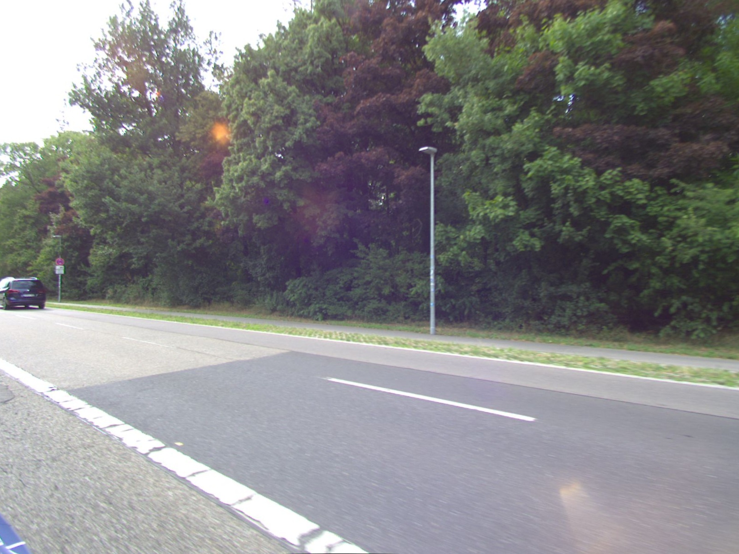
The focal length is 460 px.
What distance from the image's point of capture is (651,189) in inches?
440

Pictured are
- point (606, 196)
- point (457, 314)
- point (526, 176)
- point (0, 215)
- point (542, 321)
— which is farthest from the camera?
point (0, 215)

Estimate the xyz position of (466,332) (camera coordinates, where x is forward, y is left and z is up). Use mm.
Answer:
(14349, -2949, -1652)

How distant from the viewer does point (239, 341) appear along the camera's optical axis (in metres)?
11.0

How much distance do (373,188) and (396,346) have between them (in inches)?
589

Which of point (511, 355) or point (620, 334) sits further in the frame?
point (620, 334)

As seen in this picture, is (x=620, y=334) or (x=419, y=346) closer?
(x=419, y=346)

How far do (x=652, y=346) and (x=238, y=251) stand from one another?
21148 millimetres

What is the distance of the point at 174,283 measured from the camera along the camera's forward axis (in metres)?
27.5

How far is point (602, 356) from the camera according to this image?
925 cm

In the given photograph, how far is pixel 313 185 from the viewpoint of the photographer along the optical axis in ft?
67.4

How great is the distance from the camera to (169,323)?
1594cm

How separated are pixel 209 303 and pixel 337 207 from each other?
1761 centimetres

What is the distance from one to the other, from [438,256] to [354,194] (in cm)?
479

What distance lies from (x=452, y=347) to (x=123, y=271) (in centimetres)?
3527

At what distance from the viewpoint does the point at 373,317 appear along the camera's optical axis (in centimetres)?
1790

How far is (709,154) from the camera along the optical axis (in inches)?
412

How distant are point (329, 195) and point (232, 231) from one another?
7051 mm

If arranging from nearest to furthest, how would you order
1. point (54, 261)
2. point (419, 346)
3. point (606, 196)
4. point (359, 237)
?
point (419, 346), point (606, 196), point (359, 237), point (54, 261)

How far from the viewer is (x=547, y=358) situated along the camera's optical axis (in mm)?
8546

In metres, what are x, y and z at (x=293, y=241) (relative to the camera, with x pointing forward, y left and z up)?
(20.61, 3.45, 1.57)

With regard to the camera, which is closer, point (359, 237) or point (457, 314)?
point (457, 314)

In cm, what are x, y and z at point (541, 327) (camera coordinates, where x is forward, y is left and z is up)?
(1351, -489, -140)
